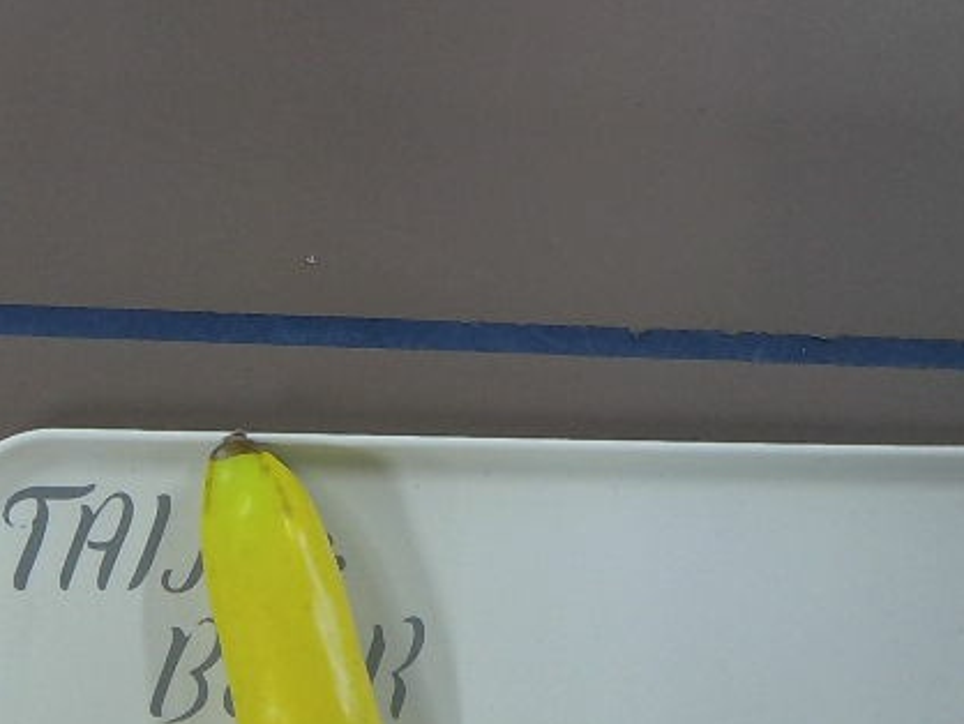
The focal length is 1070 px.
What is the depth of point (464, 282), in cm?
35.4
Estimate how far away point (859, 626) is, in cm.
34.0
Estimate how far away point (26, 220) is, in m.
0.348
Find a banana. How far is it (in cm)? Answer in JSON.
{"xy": [282, 609], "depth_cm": 29.6}
